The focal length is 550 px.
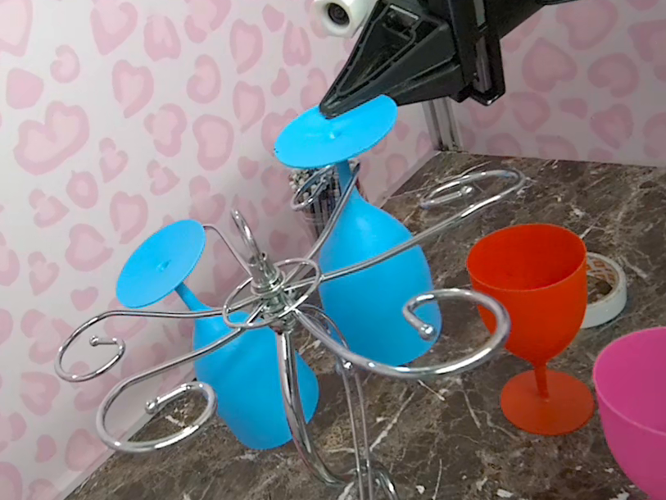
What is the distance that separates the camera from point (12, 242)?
0.593 metres

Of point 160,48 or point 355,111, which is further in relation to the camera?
point 160,48

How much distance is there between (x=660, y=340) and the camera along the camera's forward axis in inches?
16.62

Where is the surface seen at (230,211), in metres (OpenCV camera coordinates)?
(-0.156, -0.053, 0.809)

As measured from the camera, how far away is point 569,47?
897 mm

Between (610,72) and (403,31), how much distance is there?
59.6 centimetres

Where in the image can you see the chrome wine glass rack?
[268,302]

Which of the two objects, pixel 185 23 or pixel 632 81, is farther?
pixel 632 81

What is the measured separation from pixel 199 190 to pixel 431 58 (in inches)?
18.64

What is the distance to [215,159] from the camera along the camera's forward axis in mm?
779

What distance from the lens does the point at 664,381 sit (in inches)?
16.99

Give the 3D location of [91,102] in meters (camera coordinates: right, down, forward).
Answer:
(-0.299, -0.173, 0.640)

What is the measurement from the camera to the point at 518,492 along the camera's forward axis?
53.1 cm

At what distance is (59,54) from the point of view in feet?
1.986

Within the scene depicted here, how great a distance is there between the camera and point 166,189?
0.731 m

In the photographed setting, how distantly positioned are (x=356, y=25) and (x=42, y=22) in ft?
1.267

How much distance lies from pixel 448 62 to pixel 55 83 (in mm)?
465

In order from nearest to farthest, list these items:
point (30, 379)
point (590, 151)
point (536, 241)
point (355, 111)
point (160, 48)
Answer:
1. point (355, 111)
2. point (536, 241)
3. point (30, 379)
4. point (160, 48)
5. point (590, 151)
